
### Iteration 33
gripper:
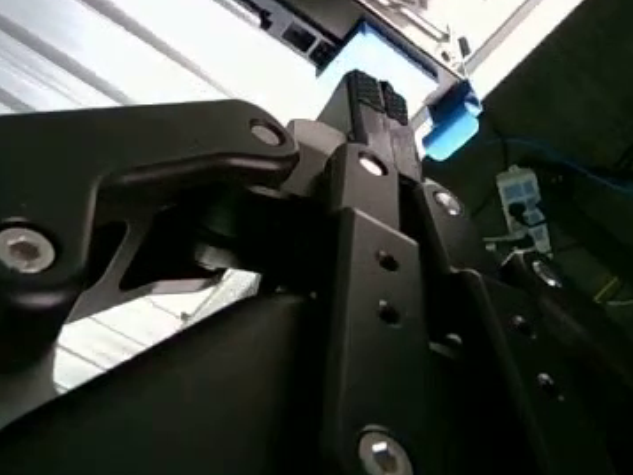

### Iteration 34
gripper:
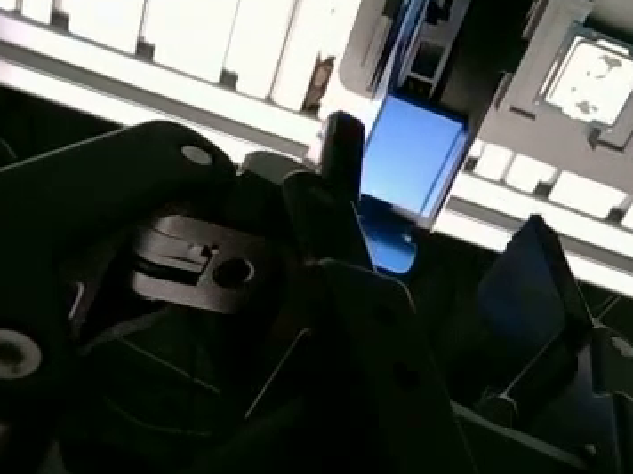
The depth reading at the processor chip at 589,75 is 0.289 m.
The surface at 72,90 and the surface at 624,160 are 0.263 m apart.
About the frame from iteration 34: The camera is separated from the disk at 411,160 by 0.169 m.
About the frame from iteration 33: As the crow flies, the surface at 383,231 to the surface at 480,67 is 0.271 m.
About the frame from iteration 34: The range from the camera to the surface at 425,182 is 0.171 m.
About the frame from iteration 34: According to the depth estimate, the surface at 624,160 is 0.316 m from the camera.
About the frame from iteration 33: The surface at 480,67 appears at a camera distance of 0.347 m.
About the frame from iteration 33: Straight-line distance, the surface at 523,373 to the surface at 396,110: 0.083 m.
